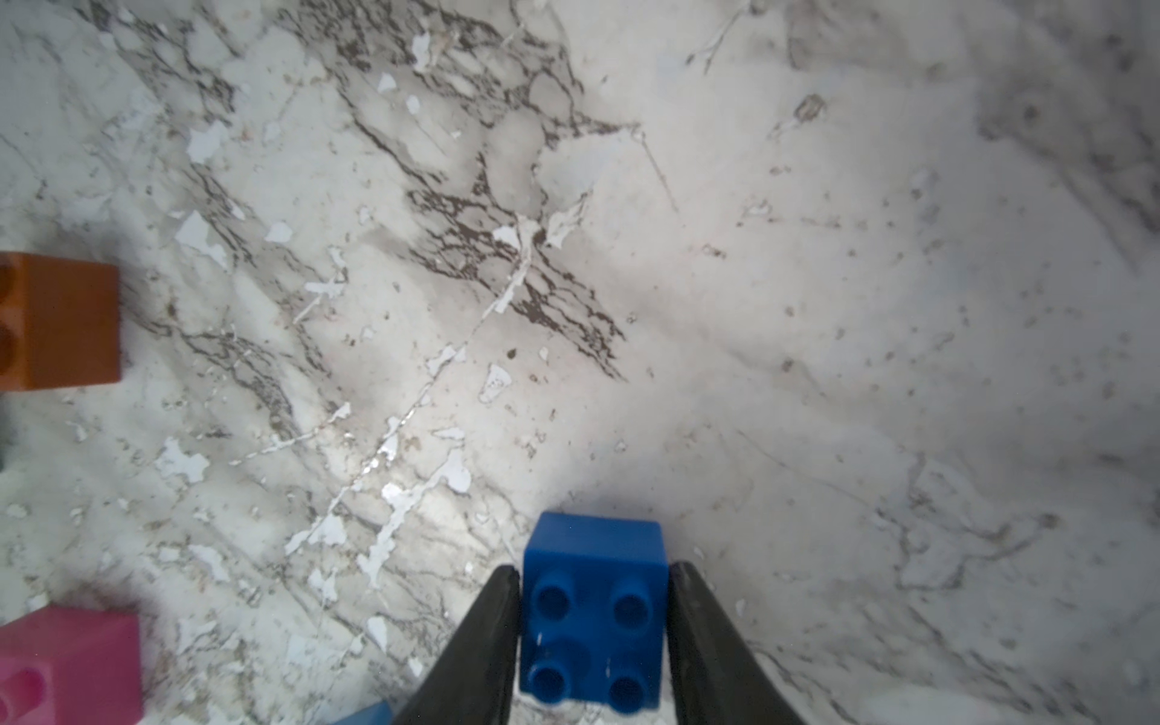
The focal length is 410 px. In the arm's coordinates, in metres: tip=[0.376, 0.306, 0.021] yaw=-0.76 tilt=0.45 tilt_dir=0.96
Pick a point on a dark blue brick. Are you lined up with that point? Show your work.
Dark blue brick: pixel (593, 626)
Where the gripper would land: (585, 593)
Error right in the image ≈ 0.002 m
Error up in the image ≈ -0.001 m
Image right, in the arm's axes = (cos(yaw), sin(yaw)) = (cos(-0.76), sin(-0.76)) = (0.725, -0.689)
Image up, in the arm's axes = (-sin(yaw), cos(yaw)) = (0.689, 0.725)
Move = error right * image right + error up * image up = 0.002 * (0.725, -0.689) + (-0.001) * (0.689, 0.725) = (0.001, -0.002) m
Goal = tip + move = (0.376, 0.306) + (0.001, -0.002) = (0.377, 0.304) m
Length of the move = sqrt(0.001^2 + (-0.002)^2) = 0.002 m
Lined up (within 0.02 m)? 0.002 < 0.02, so yes
